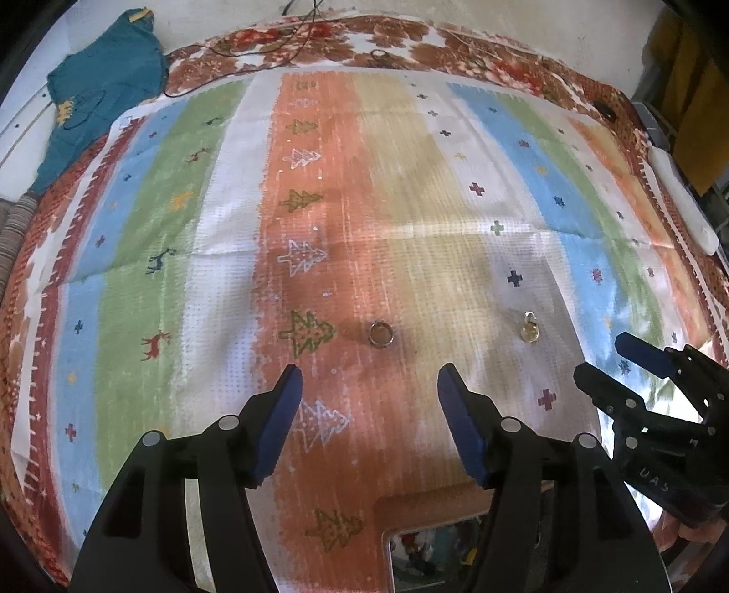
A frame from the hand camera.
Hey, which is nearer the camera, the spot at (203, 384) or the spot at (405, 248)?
The spot at (203, 384).

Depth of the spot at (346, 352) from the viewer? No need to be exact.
Roughly 0.21 m.

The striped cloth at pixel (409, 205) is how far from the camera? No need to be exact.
Roughly 0.26 m.

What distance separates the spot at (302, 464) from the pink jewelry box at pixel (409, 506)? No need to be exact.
Roughly 0.08 m.

